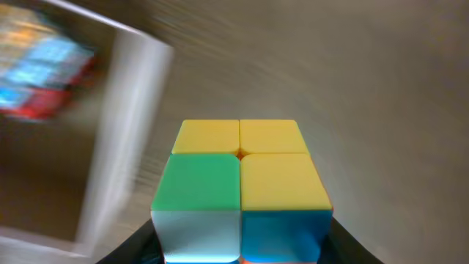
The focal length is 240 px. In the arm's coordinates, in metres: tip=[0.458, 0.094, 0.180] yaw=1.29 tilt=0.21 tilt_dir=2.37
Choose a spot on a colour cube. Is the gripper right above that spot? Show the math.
Colour cube: pixel (243, 210)
Where the gripper would land: (231, 218)
Error right in the picture ≈ 0.001 m
Error up in the picture ≈ 0.021 m
Picture right, in the arm's axes = (cos(yaw), sin(yaw)) = (cos(1.29), sin(1.29)) = (0.277, 0.961)
Picture up, in the arm's axes = (-sin(yaw), cos(yaw)) = (-0.961, 0.277)
Move = error right × picture right + error up × picture up = 0.001 × (0.277, 0.961) + 0.021 × (-0.961, 0.277) = (-0.020, 0.007) m
Goal = tip + move = (0.458, 0.094) + (-0.020, 0.007) = (0.438, 0.101) m
Distance to move = √((-0.020)² + 0.007²) = 0.021 m
Lined up (within 0.02 m)? 0.021 ≥ 0.02, so no
